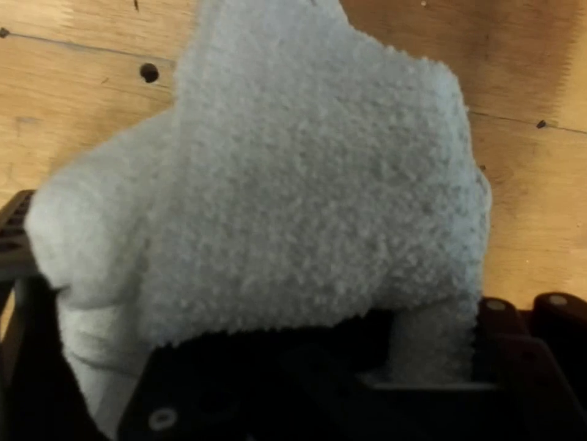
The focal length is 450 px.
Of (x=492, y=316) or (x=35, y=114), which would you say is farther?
(x=35, y=114)

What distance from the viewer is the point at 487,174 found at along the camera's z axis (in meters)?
0.281

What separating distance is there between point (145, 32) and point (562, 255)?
0.967 feet

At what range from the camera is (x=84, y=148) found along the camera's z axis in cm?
24.0

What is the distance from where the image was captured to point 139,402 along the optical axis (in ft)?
0.288

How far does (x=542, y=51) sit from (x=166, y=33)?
0.719 ft

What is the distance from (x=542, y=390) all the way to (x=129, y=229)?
0.299 ft

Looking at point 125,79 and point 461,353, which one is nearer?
point 461,353

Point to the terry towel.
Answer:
(304, 184)

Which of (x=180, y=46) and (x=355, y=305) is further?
(x=180, y=46)

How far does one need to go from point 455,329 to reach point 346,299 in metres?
0.030

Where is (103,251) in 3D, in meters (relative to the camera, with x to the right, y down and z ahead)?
(-0.043, 0.007, 0.101)

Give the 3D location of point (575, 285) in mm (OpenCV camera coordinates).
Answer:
(196, 45, 310)

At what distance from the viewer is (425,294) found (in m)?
0.113

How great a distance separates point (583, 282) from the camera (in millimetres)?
310

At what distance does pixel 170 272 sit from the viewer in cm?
10.0

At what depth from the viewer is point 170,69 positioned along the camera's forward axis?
23.9cm

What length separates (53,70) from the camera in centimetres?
23.0
